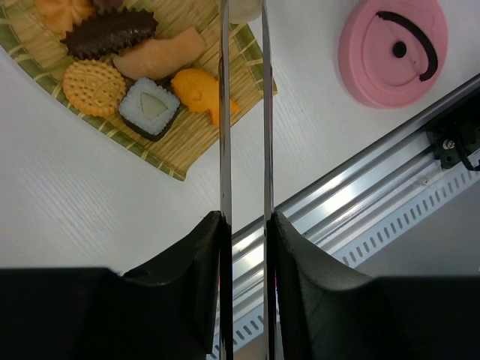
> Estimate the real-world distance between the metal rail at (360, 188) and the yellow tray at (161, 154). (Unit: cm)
Straight line: 24.0 cm.
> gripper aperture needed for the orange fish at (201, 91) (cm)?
Somewhere near 4.5 cm.
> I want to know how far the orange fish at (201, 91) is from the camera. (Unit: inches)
10.0 in.
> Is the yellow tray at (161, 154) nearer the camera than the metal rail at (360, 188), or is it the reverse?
The yellow tray is the nearer one.
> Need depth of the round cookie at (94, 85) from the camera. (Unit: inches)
9.2 in or so.
